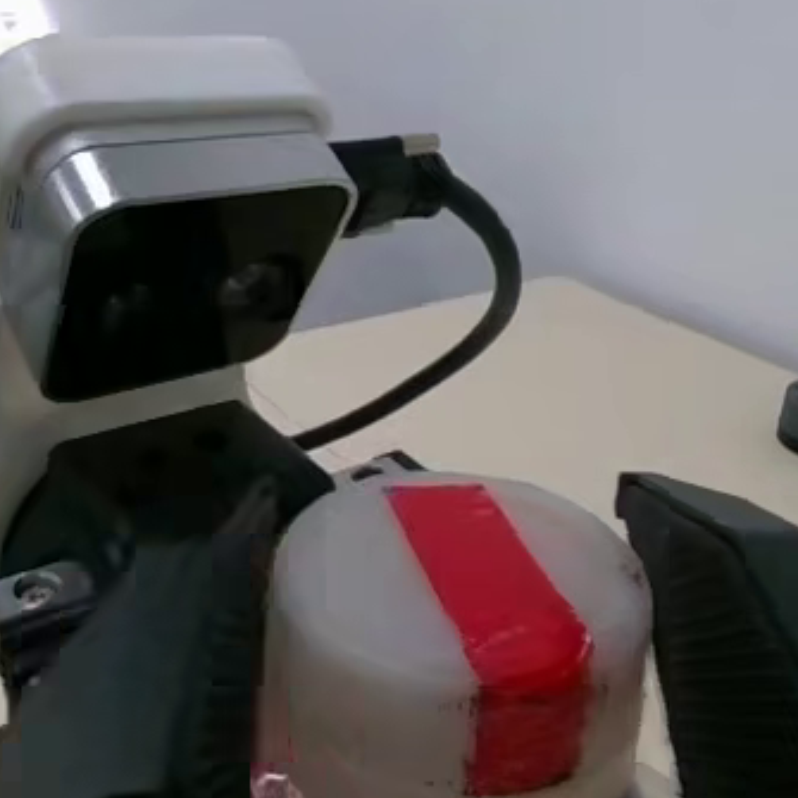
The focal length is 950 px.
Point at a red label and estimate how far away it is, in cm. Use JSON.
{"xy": [525, 644], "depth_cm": 8.1}
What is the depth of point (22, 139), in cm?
10.8
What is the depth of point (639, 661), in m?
0.086
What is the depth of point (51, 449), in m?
0.146
